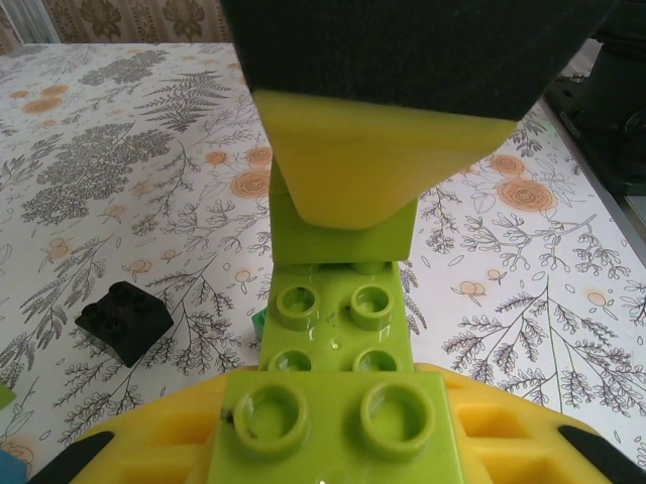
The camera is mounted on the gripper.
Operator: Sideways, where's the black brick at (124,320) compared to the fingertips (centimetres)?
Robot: Left: 10.2cm.
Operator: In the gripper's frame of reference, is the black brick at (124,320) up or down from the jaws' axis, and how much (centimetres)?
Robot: Down: 4.7cm.
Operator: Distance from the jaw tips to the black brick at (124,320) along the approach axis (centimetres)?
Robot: 8.7cm.
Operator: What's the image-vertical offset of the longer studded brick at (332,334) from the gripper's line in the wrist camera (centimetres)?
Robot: Up: 1.9cm.
